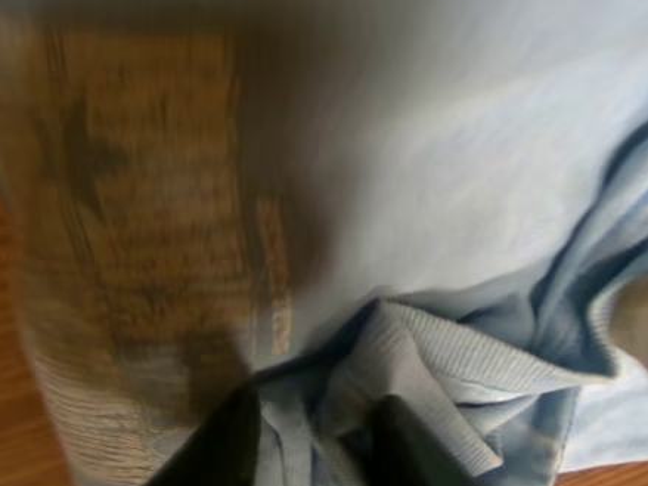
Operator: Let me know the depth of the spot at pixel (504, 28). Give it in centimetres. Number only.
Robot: 8.1
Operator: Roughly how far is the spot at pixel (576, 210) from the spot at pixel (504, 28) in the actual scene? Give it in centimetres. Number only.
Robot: 5.2
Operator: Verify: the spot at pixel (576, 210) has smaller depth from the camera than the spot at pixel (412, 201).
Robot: nope
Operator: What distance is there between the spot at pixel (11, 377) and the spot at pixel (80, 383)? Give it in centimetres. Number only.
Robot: 7.6
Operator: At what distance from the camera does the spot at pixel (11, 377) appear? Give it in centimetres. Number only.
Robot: 14.5
